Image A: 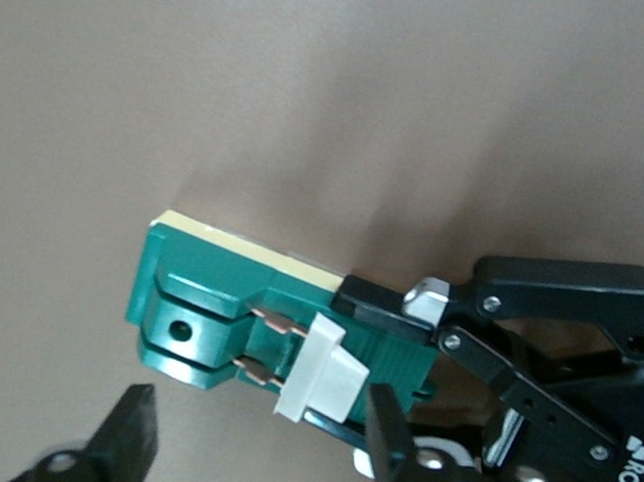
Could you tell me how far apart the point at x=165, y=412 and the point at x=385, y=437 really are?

It comes to 157 millimetres.

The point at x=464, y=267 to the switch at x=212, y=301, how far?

Roughly 100 millimetres.

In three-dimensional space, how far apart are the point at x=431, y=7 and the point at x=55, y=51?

Best guess: 148 millimetres.

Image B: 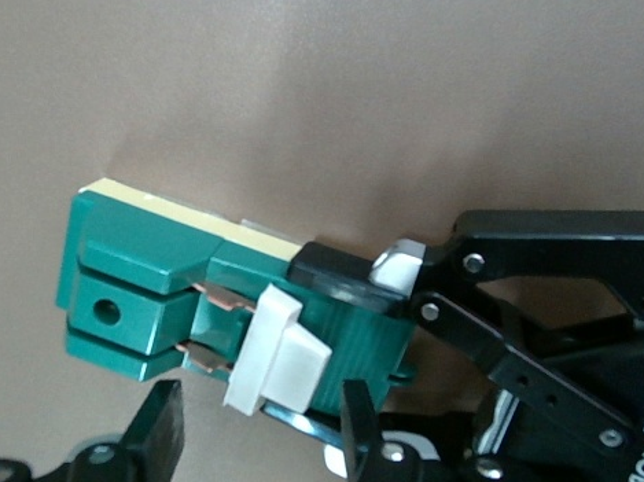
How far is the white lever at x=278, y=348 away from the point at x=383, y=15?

roughly 106 millimetres

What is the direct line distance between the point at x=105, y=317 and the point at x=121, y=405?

The distance is about 80 millimetres.

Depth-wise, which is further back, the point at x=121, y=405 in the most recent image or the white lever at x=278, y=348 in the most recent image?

The point at x=121, y=405 in the most recent image is more distant.

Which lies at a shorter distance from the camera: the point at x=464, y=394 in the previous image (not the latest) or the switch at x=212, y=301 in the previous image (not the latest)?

The switch at x=212, y=301 in the previous image (not the latest) is closer.

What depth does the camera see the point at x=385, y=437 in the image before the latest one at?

About 127 millimetres.

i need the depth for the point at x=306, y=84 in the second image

Its depth is about 172 millimetres.

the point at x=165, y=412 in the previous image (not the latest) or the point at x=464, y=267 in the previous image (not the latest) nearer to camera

Pretty sure it's the point at x=464, y=267 in the previous image (not the latest).

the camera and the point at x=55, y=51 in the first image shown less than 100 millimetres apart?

No.

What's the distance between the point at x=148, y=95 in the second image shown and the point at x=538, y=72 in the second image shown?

Approximately 127 millimetres.

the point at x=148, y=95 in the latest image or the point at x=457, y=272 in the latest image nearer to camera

Closer: the point at x=457, y=272 in the latest image

